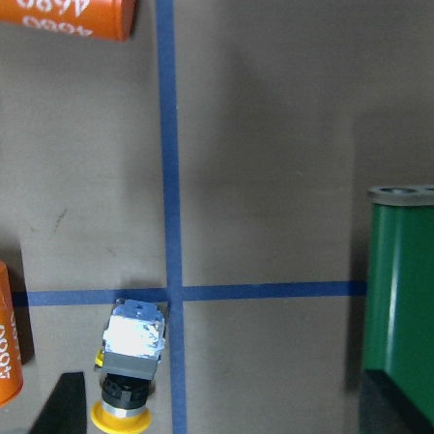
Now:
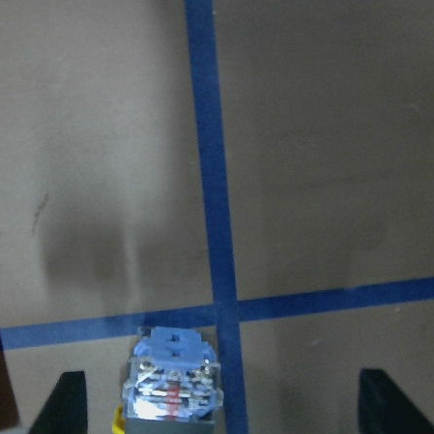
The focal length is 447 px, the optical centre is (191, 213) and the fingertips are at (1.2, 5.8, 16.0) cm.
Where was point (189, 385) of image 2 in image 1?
[145, 334]
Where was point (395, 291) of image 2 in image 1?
[285, 289]
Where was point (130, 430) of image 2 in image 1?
[106, 360]
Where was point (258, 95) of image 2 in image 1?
[202, 158]
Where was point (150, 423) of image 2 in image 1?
[118, 356]
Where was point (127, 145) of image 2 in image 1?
[118, 182]
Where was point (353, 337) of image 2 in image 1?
[256, 317]
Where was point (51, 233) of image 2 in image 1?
[66, 233]
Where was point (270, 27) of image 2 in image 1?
[211, 118]
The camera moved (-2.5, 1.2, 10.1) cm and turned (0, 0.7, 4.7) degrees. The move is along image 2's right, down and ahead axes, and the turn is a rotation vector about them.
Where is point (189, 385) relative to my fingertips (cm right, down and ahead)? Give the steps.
Same point in image 1: (145, 334)
Lens distortion: small
With the camera's turn undone = (145, 334) rotated by (0, -0.7, -4.7) degrees = (150, 338)
Shift in y = 338 − 385 = -47 px
Pixels from centre = 338 − 213 = 125 px
Depth = (focal length × move down − pixels from centre × move ahead) / shift = (447 × 1.2 − 125 × 10.1) / (-47) = (536.4 − 1262.5) / (-47) = -726.1 / (-47) = 15.4 cm
Right of the camera = (x − centre x) × depth / focal length = (189 − 191) × 15.4 / 447 = -0.1 cm
Down from the camera = (y − centre y) × depth / focal length = (385 − 213) × 15.4 / 447 = 5.9 cm
From the fingertips = (right, down, depth) − fingertips = (-0.1, 5.9, 15.4) − (1.2, 5.8, 16.0) = (-1.3, 0.1, -0.6) cm
Between the fingers? yes
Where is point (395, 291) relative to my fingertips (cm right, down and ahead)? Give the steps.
Same point in image 1: (285, 289)
Lens distortion: small
With the camera's turn undone = (285, 289) rotated by (0, -0.7, -4.7) degrees = (285, 281)
Shift in x = 285 − 395 = -110 px
Pixels from centre = 285 − 191 = 94 px
Depth = (focal length × move right − pixels from centre × move ahead) / shift = (447 × (-2.5) − 94 × 10.1) / (-110) = (-1117.5 − 949.4) / (-110) = -2066.9 / (-110) = 18.8 cm
Right of the camera = (x − centre x) × depth / focal length = (395 − 191) × 18.8 / 447 = 8.6 cm
Down from the camera = (y − centre y) × depth / focal length = (291 − 213) × 18.8 / 447 = 3.3 cm
From the fingertips = (right, down, depth) − fingertips = (8.6, 3.3, 18.8) − (1.2, 5.8, 16.0) = (7.4, -2.5, 2.8) cm
Between the fingers? no
